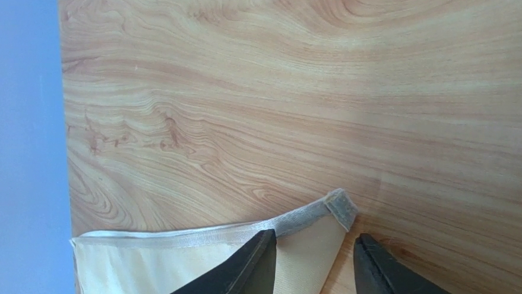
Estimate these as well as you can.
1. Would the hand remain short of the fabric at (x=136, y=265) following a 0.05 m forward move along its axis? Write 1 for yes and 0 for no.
1
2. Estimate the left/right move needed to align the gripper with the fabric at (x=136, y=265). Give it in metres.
0.159 m to the left
